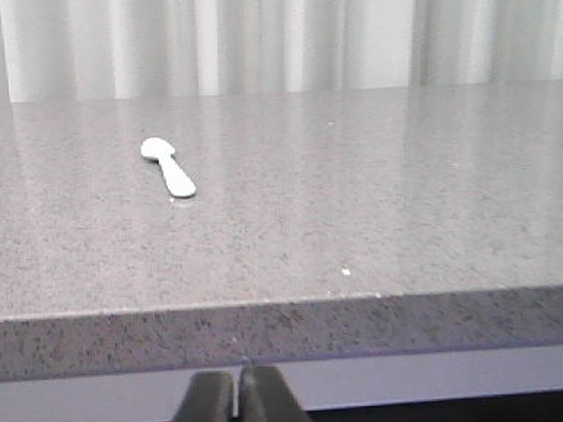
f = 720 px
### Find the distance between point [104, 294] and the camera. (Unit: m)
About 0.431m from the camera.

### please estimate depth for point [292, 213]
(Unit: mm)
It's roughly 564mm from the lens.

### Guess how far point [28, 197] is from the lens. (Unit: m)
Roughly 0.601m from the viewpoint.

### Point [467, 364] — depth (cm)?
I'd say 47.0cm.

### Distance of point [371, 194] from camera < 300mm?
No.

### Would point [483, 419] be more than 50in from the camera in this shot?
No.

